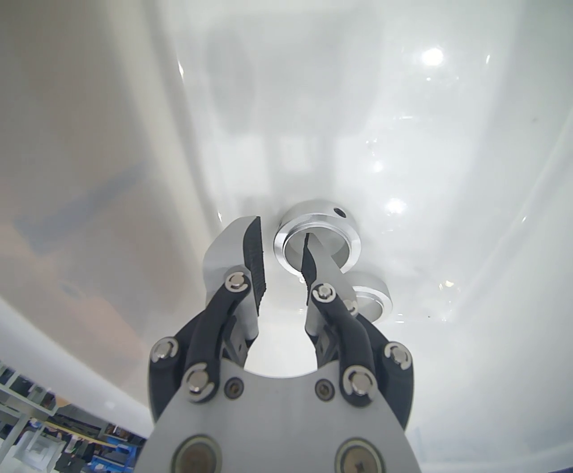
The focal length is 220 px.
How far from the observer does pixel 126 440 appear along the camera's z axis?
8.635 feet

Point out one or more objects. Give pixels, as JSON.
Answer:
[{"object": "metal ring", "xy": [313, 214]}]

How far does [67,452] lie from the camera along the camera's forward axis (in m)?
2.319

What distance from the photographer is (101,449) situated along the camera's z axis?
2.988 metres
